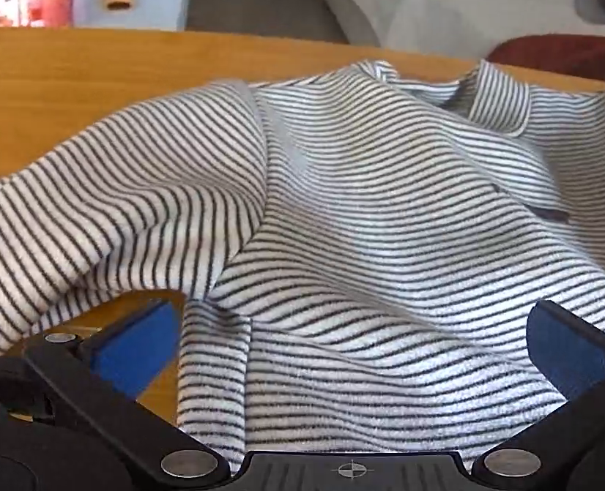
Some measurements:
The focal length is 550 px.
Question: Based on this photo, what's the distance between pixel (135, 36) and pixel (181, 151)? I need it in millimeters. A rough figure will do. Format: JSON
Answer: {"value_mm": 205}

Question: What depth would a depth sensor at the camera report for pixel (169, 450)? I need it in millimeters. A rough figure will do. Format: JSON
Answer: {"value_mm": 70}

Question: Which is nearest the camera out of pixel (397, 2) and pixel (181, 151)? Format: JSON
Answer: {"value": "pixel (181, 151)"}

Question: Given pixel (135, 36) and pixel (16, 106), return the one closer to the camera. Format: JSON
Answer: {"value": "pixel (16, 106)"}

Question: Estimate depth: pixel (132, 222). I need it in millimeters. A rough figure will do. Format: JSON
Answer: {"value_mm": 154}

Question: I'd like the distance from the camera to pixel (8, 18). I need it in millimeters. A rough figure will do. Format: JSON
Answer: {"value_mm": 530}

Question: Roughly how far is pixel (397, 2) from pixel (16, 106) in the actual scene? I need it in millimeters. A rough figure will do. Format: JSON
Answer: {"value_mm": 1007}

